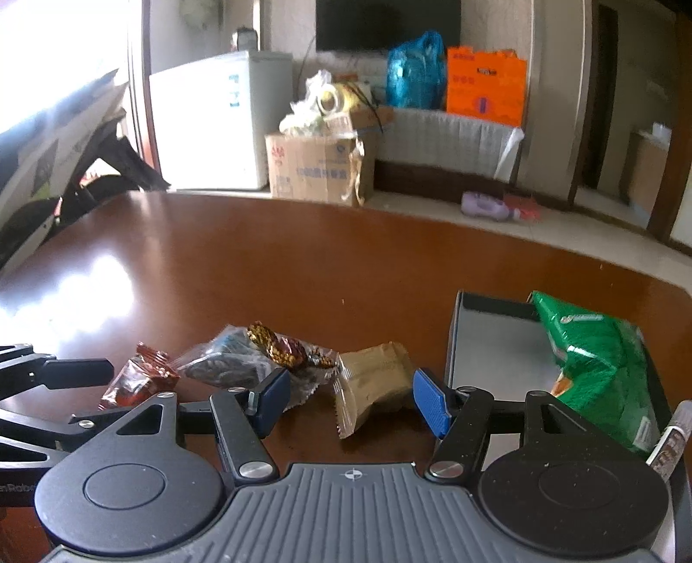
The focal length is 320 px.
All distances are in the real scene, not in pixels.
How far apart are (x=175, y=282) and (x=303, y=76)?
2.223 m

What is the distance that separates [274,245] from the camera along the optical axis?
0.373 metres

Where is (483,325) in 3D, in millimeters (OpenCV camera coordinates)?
(98, 22, 230)

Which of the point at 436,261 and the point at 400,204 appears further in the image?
the point at 400,204

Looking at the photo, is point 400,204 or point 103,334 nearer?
point 103,334

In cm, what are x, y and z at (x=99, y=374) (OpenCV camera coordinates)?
(-17.5, 5.4, 16.5)

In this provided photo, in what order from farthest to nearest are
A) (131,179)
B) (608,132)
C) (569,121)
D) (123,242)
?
(608,132) > (569,121) > (131,179) > (123,242)

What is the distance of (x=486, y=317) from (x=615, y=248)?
1.937 metres

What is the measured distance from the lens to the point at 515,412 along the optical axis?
82 millimetres

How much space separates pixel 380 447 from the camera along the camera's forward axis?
18.0 centimetres

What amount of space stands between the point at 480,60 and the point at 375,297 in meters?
1.596

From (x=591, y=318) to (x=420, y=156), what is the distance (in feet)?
5.582

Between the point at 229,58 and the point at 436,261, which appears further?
the point at 229,58

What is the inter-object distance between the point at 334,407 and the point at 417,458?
6.3 centimetres

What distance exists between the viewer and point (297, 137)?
1413 millimetres

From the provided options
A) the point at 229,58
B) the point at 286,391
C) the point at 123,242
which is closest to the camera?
the point at 286,391

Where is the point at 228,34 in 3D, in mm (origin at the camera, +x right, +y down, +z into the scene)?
(-1014, -2090, 1786)

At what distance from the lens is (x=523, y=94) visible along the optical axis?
121.0 cm

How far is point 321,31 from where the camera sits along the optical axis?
1607 millimetres

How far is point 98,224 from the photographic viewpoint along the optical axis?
0.466 metres

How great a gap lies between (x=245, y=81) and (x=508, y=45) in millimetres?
1602

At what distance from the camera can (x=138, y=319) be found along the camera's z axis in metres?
0.265

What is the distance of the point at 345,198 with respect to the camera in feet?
4.866
